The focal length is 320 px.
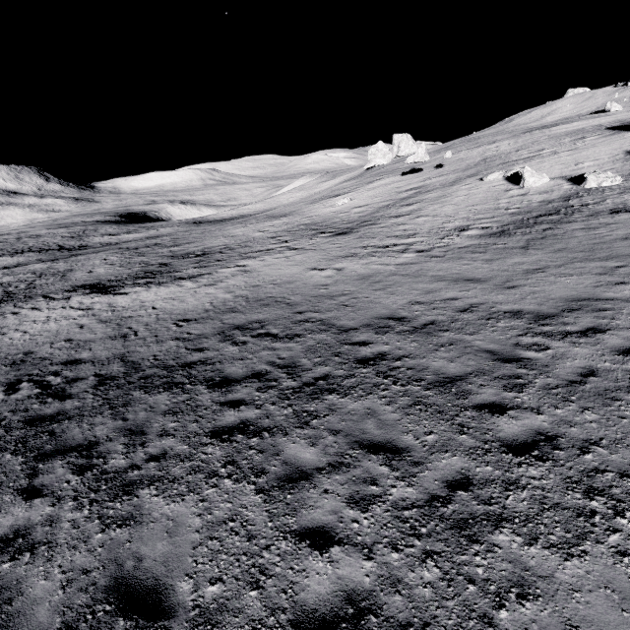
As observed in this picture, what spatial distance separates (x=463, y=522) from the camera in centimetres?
439

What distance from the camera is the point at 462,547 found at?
4.11 metres

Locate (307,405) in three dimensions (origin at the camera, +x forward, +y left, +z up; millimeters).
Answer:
(7434, 174, -2126)

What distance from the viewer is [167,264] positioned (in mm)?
29500

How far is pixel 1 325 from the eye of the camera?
18188 mm

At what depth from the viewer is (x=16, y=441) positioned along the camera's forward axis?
25.8 feet

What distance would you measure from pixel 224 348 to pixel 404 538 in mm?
8305

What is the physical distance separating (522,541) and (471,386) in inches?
130

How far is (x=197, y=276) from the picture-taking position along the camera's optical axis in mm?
23047

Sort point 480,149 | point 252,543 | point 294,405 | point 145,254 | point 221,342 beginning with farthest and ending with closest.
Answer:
1. point 480,149
2. point 145,254
3. point 221,342
4. point 294,405
5. point 252,543

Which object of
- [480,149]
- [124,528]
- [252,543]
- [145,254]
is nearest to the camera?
[252,543]

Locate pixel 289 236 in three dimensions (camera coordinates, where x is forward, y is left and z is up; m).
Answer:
(30.86, 2.46, 7.67)

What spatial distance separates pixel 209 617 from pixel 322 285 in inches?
521

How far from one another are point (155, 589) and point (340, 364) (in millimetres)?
5848

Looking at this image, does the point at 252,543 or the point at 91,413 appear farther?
the point at 91,413

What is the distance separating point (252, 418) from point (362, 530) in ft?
11.7

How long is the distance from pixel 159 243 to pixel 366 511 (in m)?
48.9

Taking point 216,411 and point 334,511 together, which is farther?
point 216,411

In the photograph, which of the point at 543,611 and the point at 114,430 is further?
the point at 114,430

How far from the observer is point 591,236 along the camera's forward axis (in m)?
13.7

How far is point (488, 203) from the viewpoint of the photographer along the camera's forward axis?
75.9 ft

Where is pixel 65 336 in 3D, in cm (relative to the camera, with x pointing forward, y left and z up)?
(1508, 1194, -101)

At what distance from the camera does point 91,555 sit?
483 cm
